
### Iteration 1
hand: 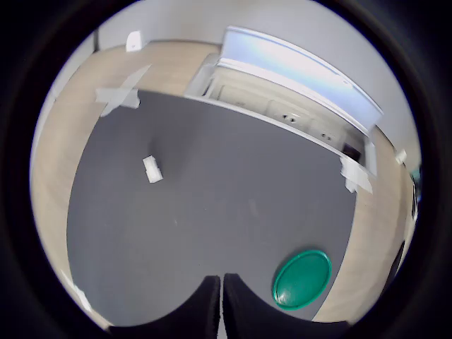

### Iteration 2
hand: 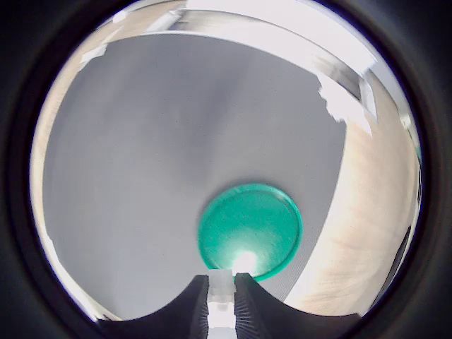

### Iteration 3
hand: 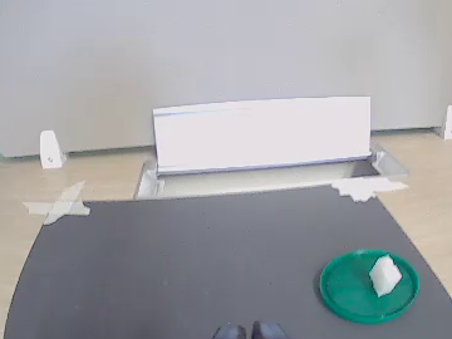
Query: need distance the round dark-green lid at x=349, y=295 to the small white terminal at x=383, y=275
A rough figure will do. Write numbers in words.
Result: three centimetres
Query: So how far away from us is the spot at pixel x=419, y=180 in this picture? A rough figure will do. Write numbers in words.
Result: forty-one centimetres
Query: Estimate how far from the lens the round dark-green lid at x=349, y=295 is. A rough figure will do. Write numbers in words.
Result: twenty-five centimetres
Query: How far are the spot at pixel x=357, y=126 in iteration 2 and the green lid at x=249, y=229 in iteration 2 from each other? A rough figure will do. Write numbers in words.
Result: sixteen centimetres
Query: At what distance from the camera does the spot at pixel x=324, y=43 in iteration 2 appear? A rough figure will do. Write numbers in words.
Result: eighteen centimetres
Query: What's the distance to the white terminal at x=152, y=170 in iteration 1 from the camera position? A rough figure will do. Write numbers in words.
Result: nineteen centimetres
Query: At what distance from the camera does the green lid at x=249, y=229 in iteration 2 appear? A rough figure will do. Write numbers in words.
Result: fifteen centimetres
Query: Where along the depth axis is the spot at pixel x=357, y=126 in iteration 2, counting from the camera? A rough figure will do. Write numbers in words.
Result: seventeen centimetres
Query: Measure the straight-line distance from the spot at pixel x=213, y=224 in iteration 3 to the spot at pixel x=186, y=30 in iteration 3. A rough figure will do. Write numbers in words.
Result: twenty-six centimetres
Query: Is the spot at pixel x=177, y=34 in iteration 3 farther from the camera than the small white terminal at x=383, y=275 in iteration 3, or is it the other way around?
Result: the spot at pixel x=177, y=34 in iteration 3
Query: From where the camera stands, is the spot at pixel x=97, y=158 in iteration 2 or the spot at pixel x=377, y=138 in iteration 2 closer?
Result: the spot at pixel x=97, y=158 in iteration 2
